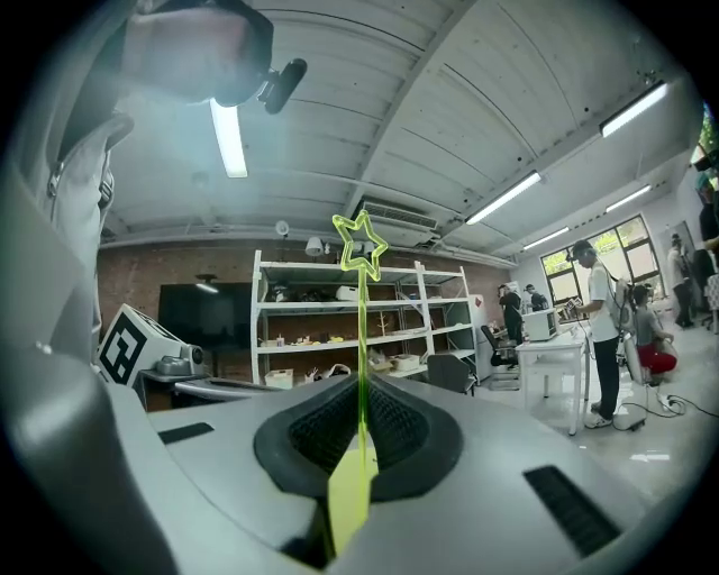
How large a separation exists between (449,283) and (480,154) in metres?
2.630

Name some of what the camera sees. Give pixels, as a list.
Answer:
- star stick (361, 319)

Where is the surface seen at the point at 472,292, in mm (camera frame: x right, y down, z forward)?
(2852, 120, 3902)

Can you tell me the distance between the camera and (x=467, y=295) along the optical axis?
2.705m

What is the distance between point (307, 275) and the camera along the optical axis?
7.009ft

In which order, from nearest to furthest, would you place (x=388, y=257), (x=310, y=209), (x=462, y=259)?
(x=310, y=209), (x=388, y=257), (x=462, y=259)

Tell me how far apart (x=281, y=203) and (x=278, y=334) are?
1900 millimetres

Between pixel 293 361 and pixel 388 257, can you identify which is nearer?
pixel 293 361

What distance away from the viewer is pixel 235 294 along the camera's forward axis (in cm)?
167.5

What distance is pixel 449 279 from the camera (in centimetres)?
299.6

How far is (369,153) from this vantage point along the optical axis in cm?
156.5

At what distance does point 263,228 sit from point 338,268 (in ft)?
4.718

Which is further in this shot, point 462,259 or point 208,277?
point 462,259

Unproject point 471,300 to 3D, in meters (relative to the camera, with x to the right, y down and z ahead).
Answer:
(2.007, 0.229, 2.777)

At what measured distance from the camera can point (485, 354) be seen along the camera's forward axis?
8.749 feet

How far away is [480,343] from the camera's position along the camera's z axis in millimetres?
2659

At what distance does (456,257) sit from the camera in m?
3.773

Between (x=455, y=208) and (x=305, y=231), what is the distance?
2647mm
